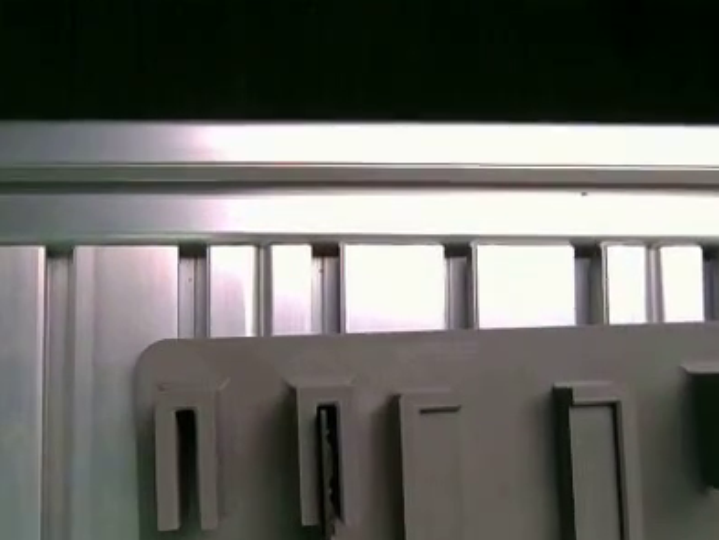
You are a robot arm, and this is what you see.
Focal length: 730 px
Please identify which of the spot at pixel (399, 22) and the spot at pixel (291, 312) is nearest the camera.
the spot at pixel (291, 312)

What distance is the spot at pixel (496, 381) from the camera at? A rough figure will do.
approx. 21 cm

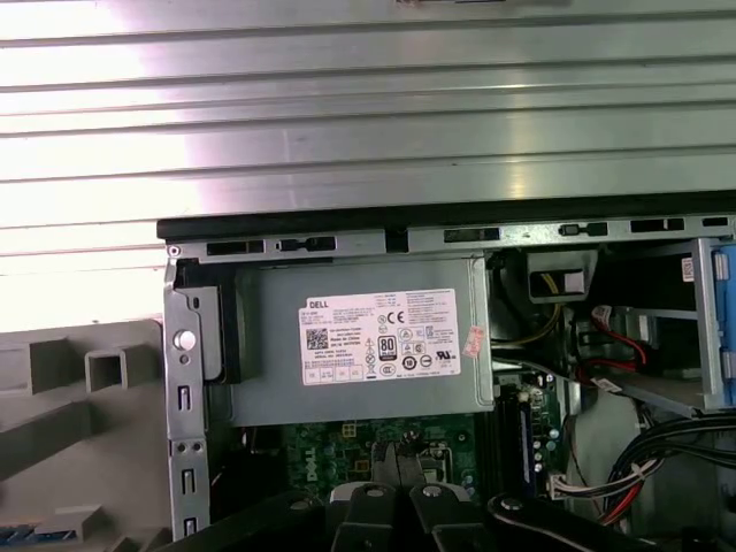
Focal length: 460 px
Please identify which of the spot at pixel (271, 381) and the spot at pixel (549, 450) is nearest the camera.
the spot at pixel (271, 381)

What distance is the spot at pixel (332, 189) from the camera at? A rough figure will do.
approx. 38 cm

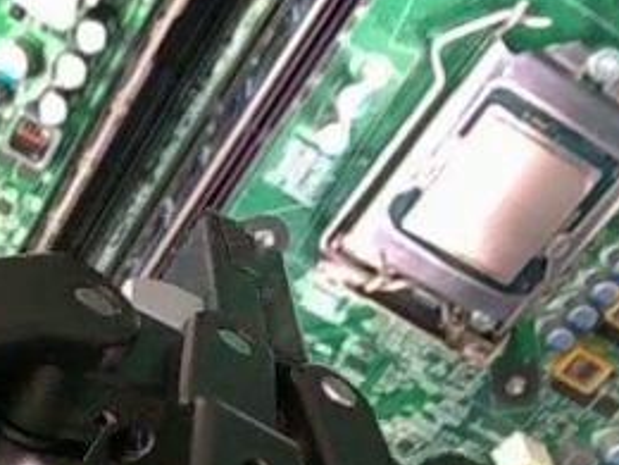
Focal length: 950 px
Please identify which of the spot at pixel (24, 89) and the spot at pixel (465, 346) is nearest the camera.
the spot at pixel (24, 89)

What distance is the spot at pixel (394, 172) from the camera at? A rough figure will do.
approx. 22 cm

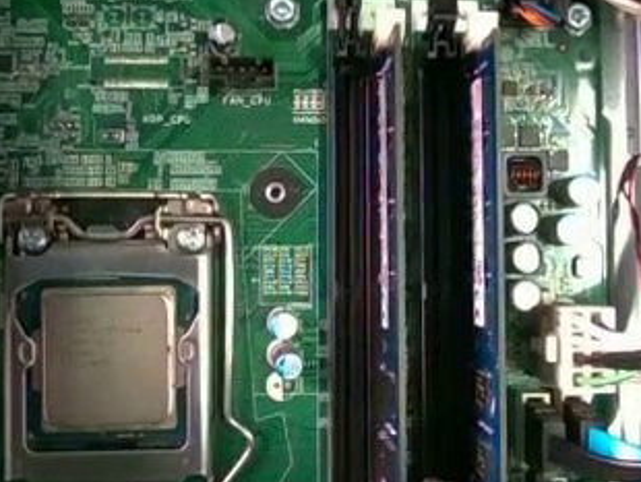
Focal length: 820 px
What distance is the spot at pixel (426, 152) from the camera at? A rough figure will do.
approx. 19 cm

